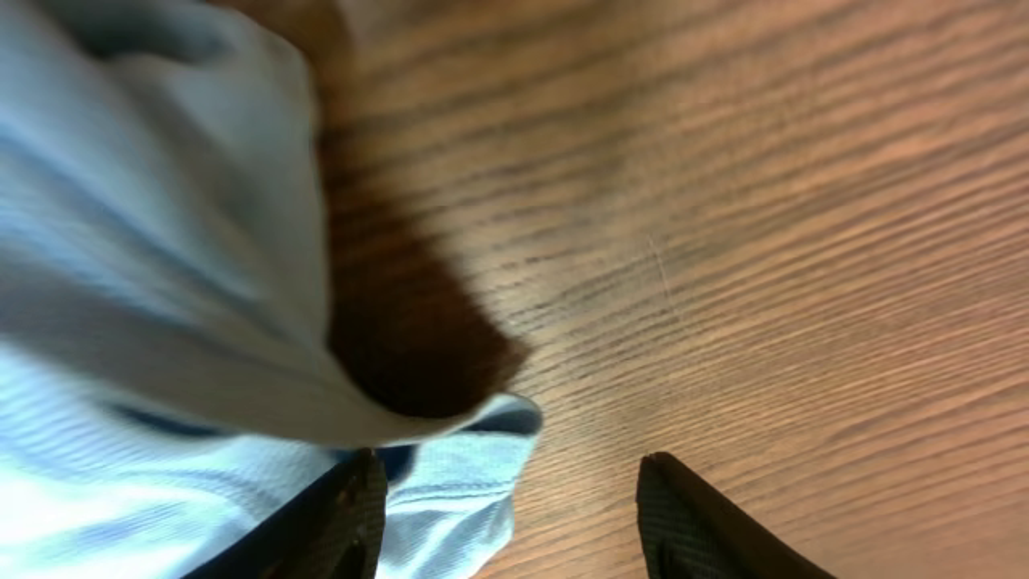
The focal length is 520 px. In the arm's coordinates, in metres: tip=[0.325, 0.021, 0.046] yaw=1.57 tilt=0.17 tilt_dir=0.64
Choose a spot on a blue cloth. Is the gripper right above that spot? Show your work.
Blue cloth: pixel (122, 224)
Where the gripper would land: (490, 314)
Error right in the picture ≈ -0.067 m
Error up in the picture ≈ 0.040 m
Picture right, in the arm's axes = (cos(yaw), sin(yaw)) = (cos(1.57), sin(1.57)) = (0.001, 1.000)
Picture up, in the arm's axes = (-sin(yaw), cos(yaw)) = (-1.000, 0.001)
Move = error right × picture right + error up × picture up = -0.067 × (0.001, 1.000) + 0.040 × (-1.000, 0.001) = (-0.040, -0.067) m
Goal = tip + move = (0.325, 0.021) + (-0.040, -0.067) = (0.285, -0.046) m
Distance to move = √((-0.040)² + (-0.067)²) = 0.078 m
Lined up (within 0.02 m)? 0.078 ≥ 0.02, so no
